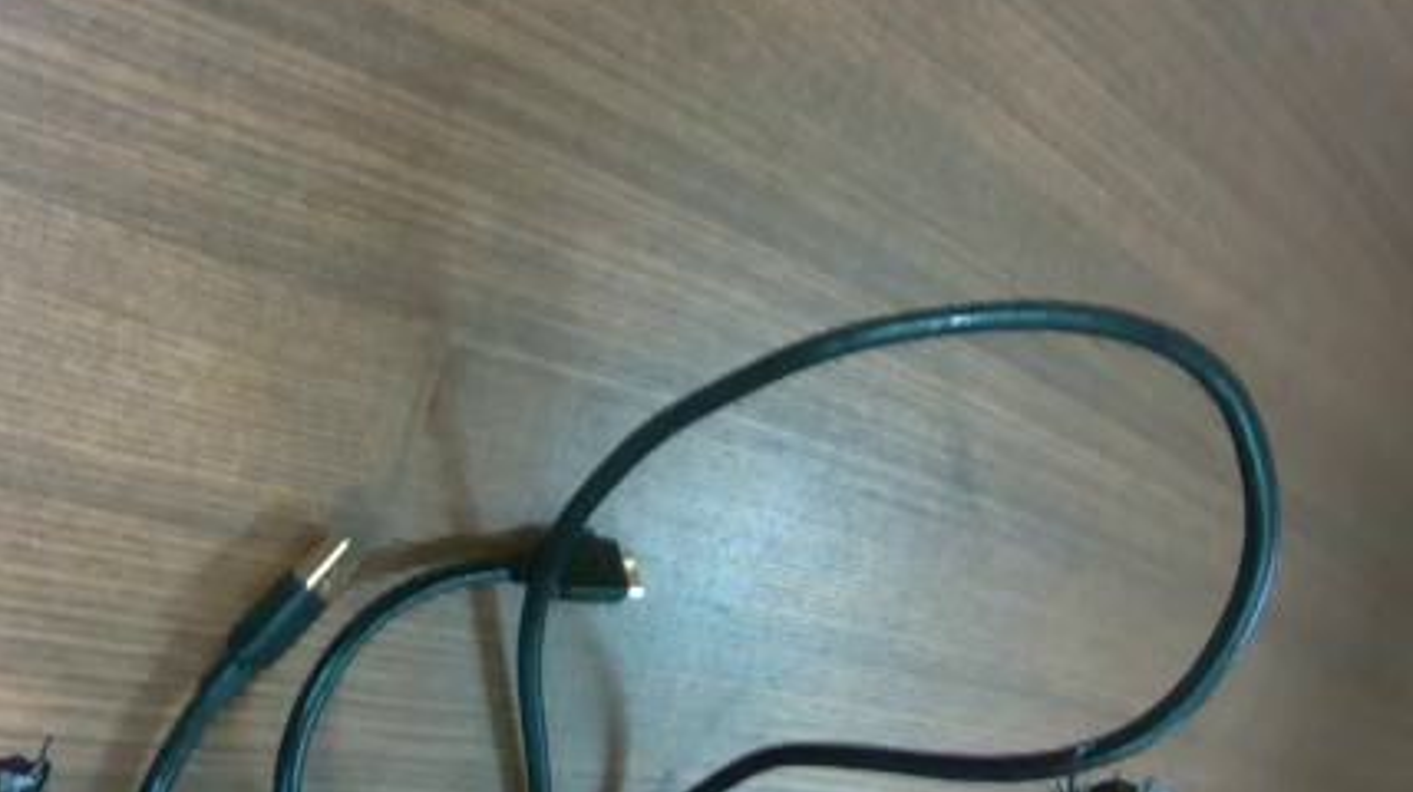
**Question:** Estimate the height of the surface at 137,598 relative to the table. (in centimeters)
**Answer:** It's 0.0 cm up.

